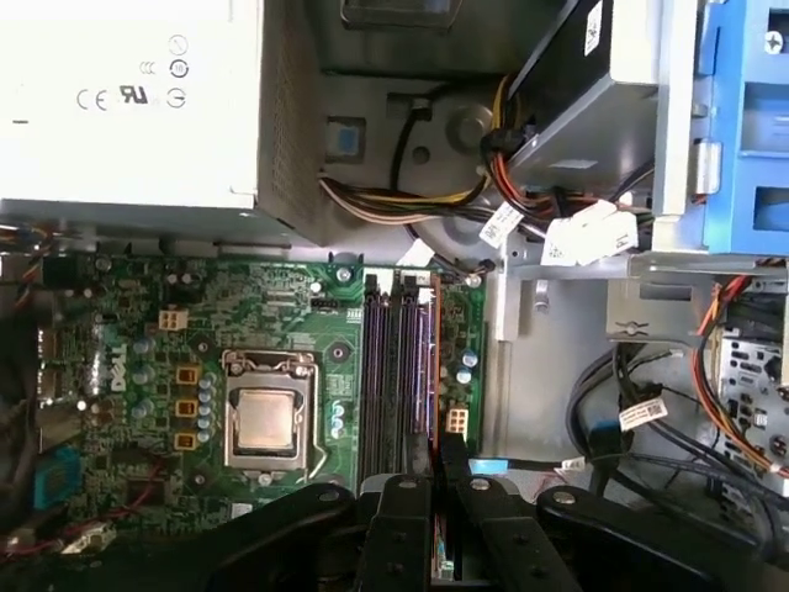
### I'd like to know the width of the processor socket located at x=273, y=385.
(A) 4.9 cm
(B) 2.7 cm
A

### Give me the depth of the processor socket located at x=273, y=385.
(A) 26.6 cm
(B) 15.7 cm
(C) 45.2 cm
A

